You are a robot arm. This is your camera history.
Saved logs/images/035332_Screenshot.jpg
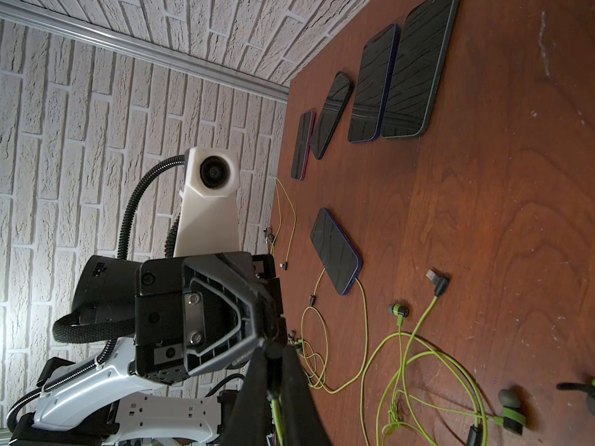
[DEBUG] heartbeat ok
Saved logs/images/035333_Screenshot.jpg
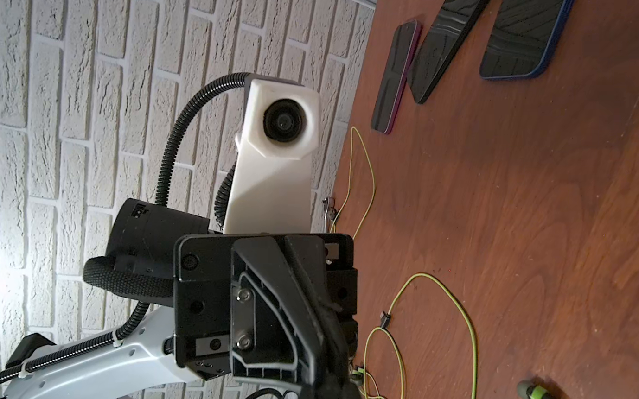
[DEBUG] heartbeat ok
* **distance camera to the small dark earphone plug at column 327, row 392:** 8.2cm.
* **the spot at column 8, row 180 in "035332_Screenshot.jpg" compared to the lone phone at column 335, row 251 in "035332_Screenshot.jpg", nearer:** The lone phone at column 335, row 251 in "035332_Screenshot.jpg".
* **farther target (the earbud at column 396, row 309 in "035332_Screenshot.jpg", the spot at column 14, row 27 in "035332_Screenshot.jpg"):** The spot at column 14, row 27 in "035332_Screenshot.jpg".
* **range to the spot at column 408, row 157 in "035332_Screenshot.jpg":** 31.0cm.
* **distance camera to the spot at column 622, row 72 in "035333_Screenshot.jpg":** 18.4cm.
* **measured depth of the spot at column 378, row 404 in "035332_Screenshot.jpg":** 31.2cm.
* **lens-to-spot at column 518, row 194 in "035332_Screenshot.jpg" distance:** 20.9cm.
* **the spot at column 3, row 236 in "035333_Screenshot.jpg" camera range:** 62.5cm.
